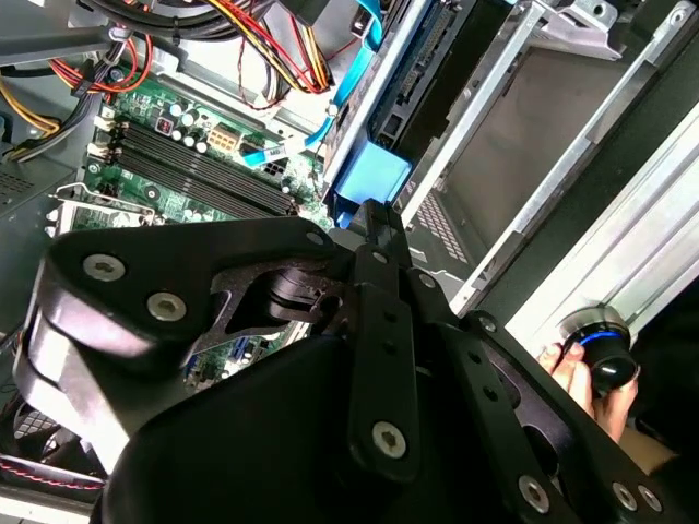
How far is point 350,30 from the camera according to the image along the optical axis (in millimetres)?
288

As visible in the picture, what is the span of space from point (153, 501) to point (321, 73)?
24.5 cm

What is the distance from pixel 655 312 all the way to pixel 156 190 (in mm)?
473

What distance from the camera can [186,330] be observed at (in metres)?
0.069

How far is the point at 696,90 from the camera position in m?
0.152

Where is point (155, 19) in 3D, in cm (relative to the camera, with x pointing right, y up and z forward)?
(-10.6, 13.2, 23.4)

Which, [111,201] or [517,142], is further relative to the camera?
[111,201]

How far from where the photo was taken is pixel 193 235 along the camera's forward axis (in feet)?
0.300

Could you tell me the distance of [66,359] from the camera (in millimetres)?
70

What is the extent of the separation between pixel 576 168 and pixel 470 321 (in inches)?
3.61

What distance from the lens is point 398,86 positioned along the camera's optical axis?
0.173 m

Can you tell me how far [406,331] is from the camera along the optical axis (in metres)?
0.091

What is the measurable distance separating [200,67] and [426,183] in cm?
20.2

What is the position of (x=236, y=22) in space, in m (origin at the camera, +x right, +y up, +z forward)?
(-0.059, 0.125, 0.225)

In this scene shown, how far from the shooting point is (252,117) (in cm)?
31.0

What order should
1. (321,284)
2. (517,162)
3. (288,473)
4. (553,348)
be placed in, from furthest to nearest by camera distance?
(553,348) > (517,162) > (321,284) > (288,473)

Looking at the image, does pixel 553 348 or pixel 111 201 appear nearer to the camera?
pixel 111 201

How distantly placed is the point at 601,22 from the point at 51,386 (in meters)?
0.197

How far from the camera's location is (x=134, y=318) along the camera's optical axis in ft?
0.218

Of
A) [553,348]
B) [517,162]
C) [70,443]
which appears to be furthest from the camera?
[553,348]

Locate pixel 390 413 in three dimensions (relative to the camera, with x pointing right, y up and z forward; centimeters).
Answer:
(0.7, -2.5, 6.9)
